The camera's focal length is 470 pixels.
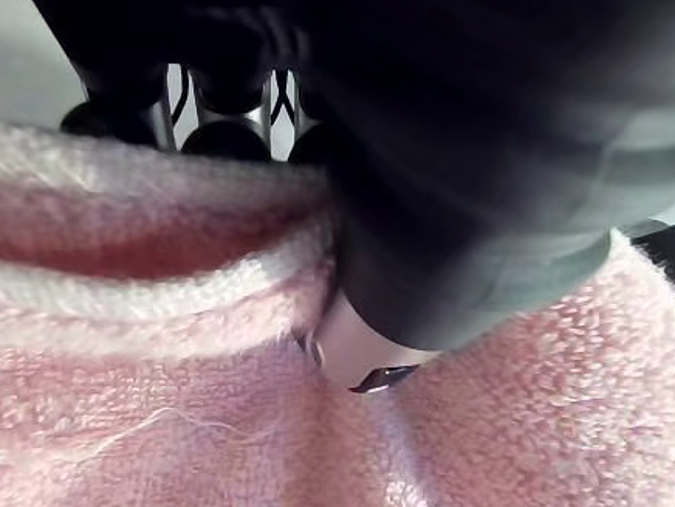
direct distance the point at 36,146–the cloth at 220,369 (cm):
6.3
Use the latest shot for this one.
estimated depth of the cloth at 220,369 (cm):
11.4
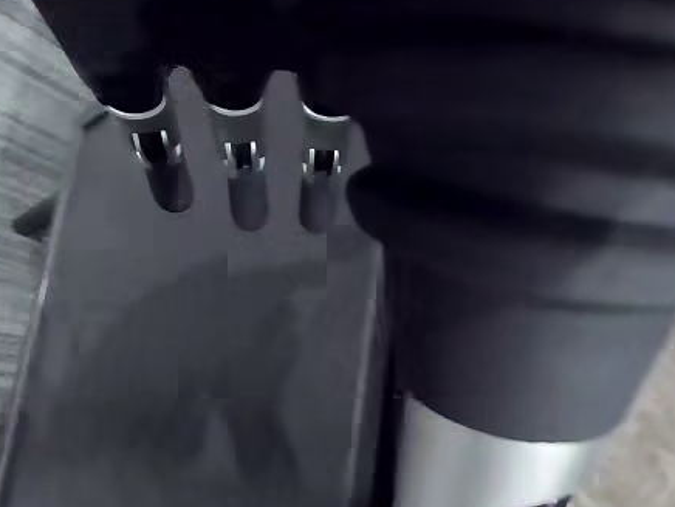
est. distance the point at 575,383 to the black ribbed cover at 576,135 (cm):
3.4
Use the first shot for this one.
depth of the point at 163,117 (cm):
10.9
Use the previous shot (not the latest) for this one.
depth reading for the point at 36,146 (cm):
10.1
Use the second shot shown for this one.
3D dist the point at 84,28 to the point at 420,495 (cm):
9.3
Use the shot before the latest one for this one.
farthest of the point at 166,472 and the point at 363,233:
point at 166,472
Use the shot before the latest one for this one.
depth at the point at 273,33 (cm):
7.3
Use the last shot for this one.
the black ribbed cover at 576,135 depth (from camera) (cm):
4.8
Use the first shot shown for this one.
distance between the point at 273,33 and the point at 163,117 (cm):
4.8
